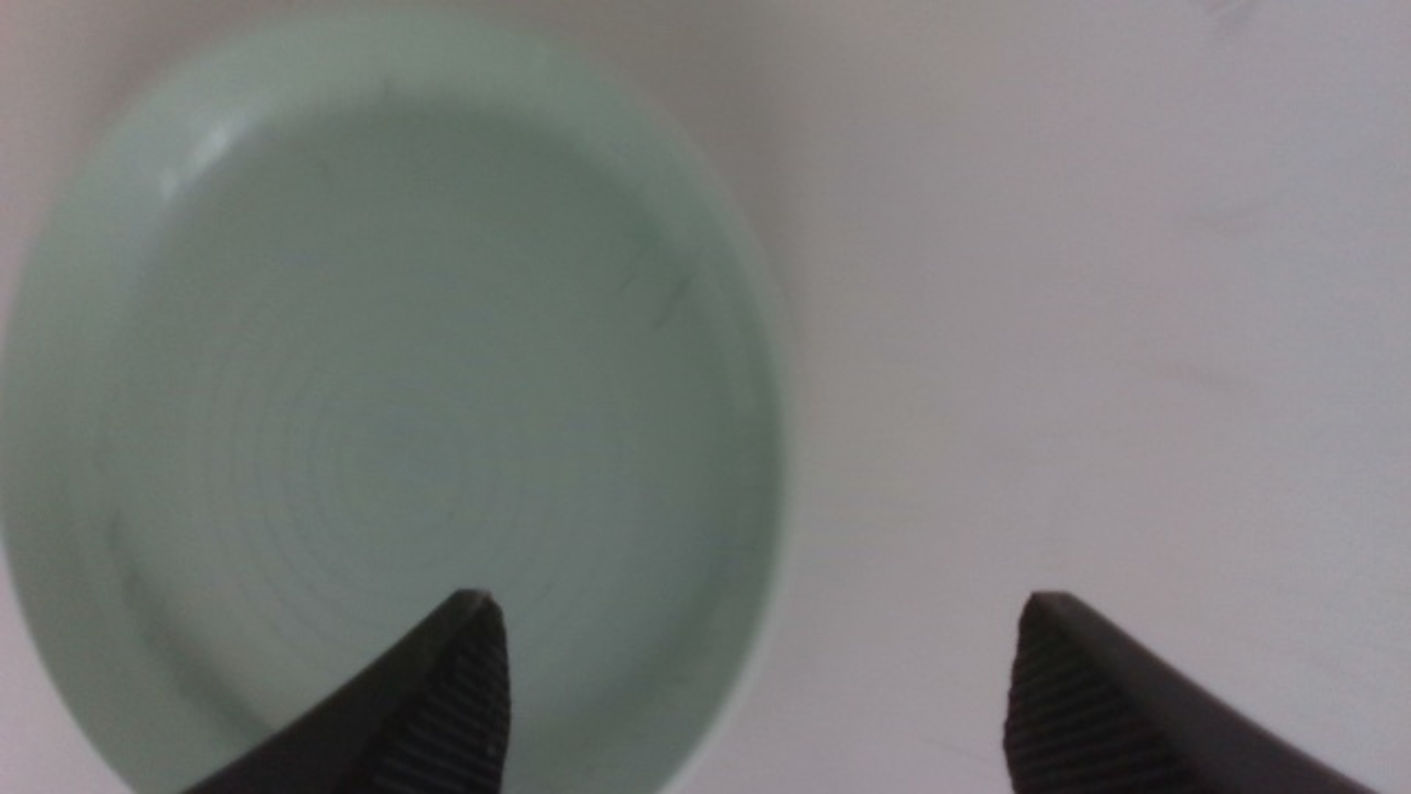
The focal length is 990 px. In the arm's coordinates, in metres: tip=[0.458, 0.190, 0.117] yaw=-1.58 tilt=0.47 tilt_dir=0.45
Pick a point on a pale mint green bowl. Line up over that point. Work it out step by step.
Pale mint green bowl: pixel (395, 420)
Spot straight below the gripper: (832, 585)
Error right in the picture: about -0.095 m
Error up in the picture: about 0.036 m
Picture right, in the arm's axes = (cos(yaw), sin(yaw)) = (cos(-1.58), sin(-1.58)) = (-0.009, -1.000)
Picture up, in the arm's axes = (-sin(yaw), cos(yaw)) = (1.000, -0.009)
Move = error right * picture right + error up * picture up = -0.095 * (-0.009, -1.000) + 0.036 * (1.000, -0.009) = (0.037, 0.095) m
New position = tip + move = (0.458, 0.190) + (0.037, 0.095) = (0.495, 0.285) m
Length of the move = sqrt(0.037^2 + 0.095^2) = 0.102 m
Lined up to begin with (within 0.02 m)? 0.102 >= 0.02, so no
